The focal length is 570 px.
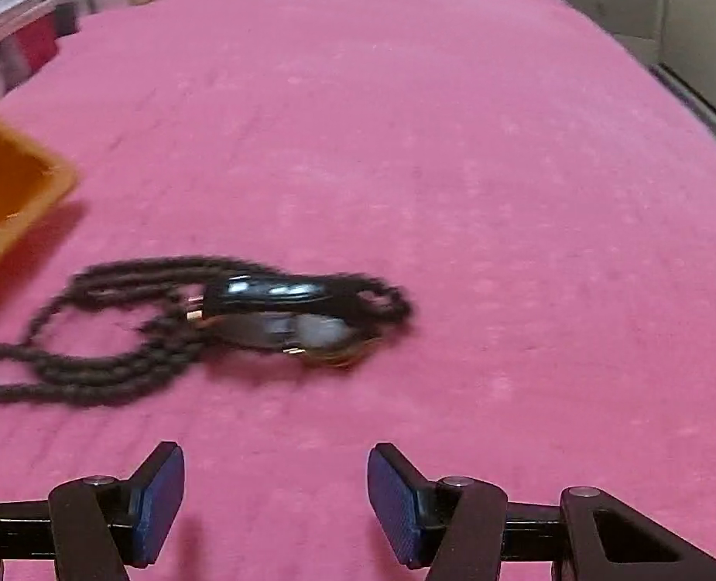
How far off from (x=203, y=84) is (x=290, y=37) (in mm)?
159

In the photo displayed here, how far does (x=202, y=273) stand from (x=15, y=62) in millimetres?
529

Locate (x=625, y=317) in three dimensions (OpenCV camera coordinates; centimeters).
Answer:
(12.5, 1.1, 24.8)

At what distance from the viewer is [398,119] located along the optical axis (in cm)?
41.6

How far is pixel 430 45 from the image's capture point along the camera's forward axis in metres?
0.565

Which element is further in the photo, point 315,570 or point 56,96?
point 56,96

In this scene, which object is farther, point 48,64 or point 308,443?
point 48,64

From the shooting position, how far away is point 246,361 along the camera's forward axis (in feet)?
0.752

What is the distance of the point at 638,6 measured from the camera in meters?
1.500

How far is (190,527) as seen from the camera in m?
0.170

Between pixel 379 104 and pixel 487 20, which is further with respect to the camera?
pixel 487 20

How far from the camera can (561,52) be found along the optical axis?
1.833 ft

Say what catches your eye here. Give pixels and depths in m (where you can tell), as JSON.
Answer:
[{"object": "dark bead necklace", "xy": [91, 353]}, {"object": "watch", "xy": [286, 316], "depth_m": 0.228}]

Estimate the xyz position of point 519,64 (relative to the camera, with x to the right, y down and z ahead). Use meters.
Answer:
(0.163, -0.218, 0.519)

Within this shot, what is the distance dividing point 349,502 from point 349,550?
0.69 inches

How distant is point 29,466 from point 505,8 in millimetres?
762

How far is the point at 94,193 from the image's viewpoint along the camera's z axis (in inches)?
13.64

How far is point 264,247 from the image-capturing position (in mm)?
294
